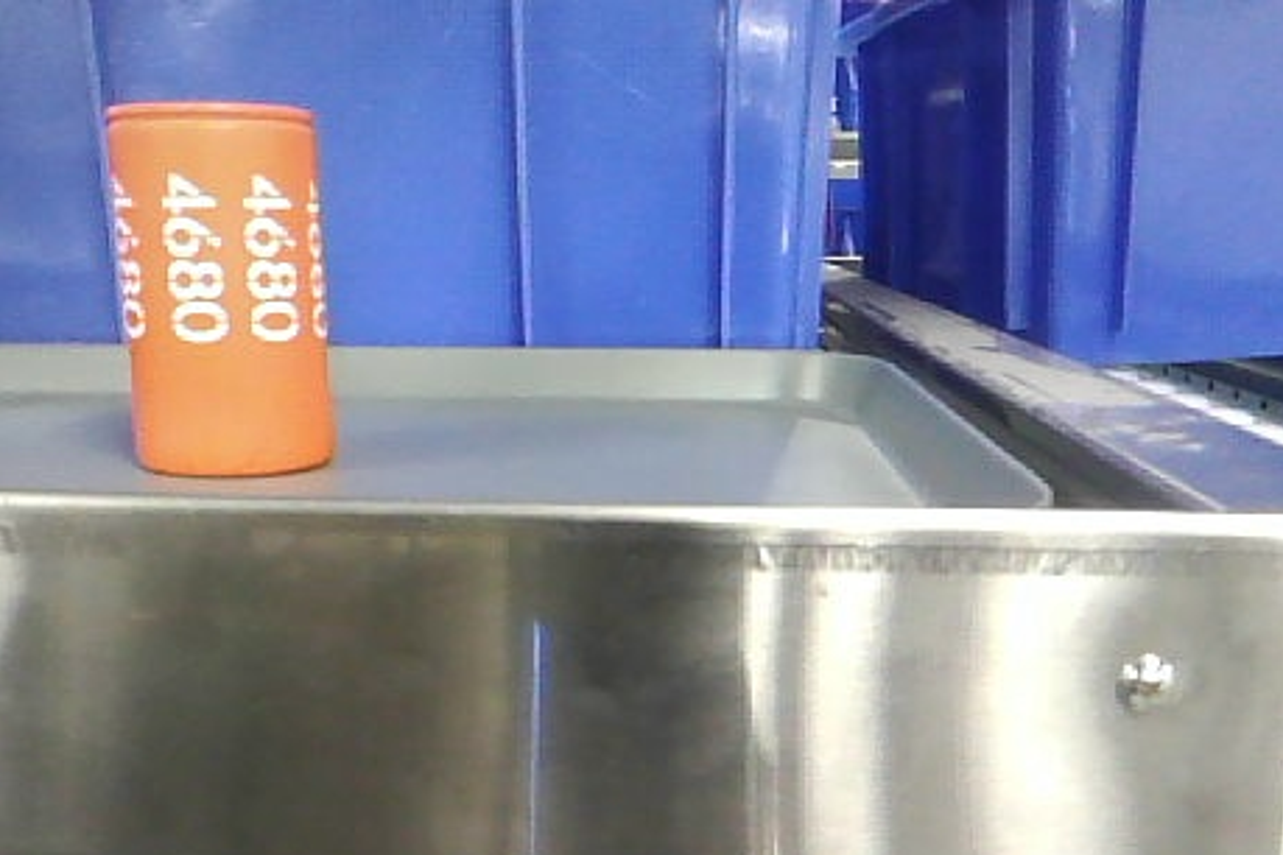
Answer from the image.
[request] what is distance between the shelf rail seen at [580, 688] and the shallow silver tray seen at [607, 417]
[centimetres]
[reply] 22cm
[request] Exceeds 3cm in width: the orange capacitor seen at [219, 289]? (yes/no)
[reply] yes
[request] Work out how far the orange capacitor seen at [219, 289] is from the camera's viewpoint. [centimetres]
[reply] 30cm
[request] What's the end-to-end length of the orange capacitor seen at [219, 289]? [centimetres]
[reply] 8cm
